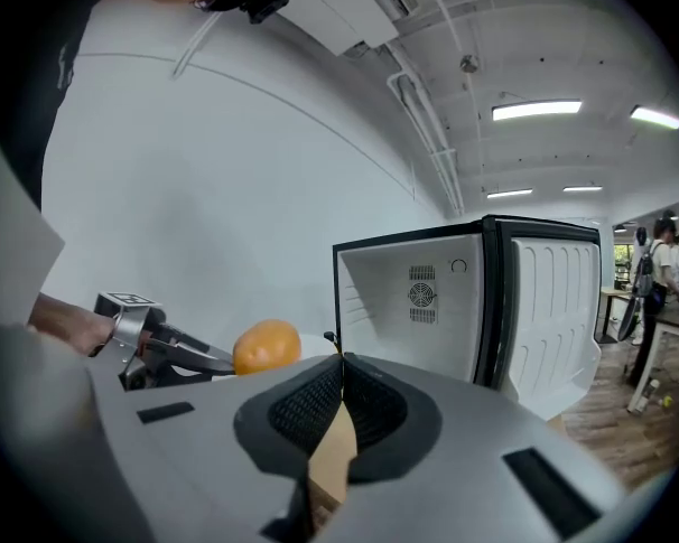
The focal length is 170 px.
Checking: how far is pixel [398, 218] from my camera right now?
62.8 in
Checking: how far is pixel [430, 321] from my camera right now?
19.9 in
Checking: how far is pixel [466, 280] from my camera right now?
16.5 in
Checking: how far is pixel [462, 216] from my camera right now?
147.5 in
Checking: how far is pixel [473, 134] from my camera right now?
75.7 in
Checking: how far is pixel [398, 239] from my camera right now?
14.2 in
